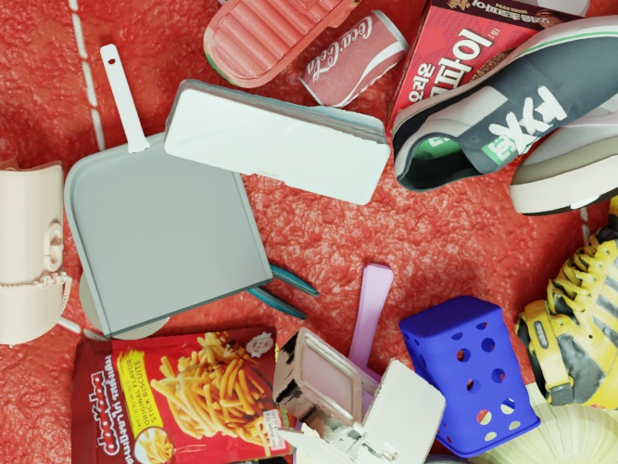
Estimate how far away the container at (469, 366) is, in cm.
78.8
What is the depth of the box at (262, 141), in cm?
76.1
